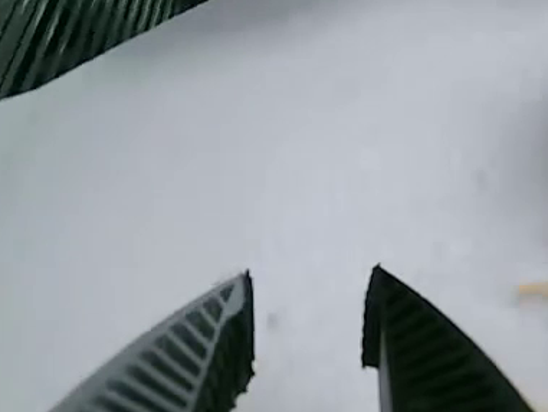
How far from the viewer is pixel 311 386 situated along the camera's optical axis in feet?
0.93

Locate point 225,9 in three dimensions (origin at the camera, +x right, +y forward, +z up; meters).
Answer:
(-0.038, 0.501, 0.153)

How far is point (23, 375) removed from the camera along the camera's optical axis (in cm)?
38.9

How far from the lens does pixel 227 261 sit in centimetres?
34.8

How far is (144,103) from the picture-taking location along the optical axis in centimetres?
48.7

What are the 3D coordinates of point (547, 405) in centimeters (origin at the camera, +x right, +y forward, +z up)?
(9.5, 22.9, -6.9)

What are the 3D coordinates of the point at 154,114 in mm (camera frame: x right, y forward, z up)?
(-87, 470, 66)

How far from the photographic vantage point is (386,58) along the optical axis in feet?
1.21

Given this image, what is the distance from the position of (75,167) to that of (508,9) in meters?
0.32

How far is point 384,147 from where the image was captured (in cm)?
33.3

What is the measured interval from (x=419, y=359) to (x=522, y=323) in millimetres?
161

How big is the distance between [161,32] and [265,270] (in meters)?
0.28

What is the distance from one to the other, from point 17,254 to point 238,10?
0.24 metres

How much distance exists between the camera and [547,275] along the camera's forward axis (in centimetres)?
25.3

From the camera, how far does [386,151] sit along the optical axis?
1.086 feet

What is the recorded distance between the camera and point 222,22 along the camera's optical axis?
491 millimetres

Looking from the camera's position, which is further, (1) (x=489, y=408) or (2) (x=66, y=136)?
(2) (x=66, y=136)

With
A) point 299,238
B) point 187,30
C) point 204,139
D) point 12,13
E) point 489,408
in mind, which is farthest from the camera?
point 12,13

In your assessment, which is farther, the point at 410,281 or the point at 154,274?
the point at 154,274

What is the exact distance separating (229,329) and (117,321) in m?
0.27

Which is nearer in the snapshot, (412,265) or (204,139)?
(412,265)

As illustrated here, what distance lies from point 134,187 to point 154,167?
1.9 cm

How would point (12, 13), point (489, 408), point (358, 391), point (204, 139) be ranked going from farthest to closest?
point (12, 13)
point (204, 139)
point (358, 391)
point (489, 408)
